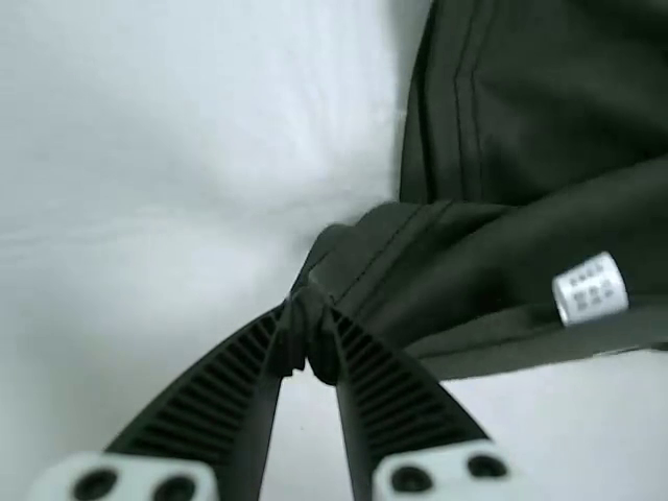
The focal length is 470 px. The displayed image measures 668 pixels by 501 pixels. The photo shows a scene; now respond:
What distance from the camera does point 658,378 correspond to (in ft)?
0.637

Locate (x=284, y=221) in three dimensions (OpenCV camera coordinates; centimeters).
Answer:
(-1.9, -1.1, 17.9)

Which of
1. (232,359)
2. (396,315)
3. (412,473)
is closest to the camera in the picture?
(412,473)

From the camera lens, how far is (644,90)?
154 millimetres

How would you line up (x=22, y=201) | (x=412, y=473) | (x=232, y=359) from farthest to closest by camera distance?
(x=22, y=201) > (x=232, y=359) > (x=412, y=473)

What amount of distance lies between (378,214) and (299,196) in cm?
3.0

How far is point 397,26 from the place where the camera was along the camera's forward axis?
15.5cm

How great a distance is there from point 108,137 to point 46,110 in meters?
0.023

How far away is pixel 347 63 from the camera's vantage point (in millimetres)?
160

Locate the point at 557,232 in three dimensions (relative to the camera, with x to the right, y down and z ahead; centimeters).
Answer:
(7.0, -0.6, 14.7)

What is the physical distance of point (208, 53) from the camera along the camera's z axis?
0.161 m

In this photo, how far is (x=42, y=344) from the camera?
201mm

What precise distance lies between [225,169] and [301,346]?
0.080 meters

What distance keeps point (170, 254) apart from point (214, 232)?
0.066 feet

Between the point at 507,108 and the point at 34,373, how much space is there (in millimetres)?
220

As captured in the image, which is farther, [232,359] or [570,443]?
[570,443]

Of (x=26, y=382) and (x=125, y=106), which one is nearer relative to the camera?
(x=125, y=106)

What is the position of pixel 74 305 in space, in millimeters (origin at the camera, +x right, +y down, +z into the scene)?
(-106, 22, 194)

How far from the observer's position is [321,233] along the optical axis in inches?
6.98

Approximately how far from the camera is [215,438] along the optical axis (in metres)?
0.084

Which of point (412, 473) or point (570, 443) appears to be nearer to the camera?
point (412, 473)

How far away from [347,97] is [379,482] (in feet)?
0.419

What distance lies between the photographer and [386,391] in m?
0.093
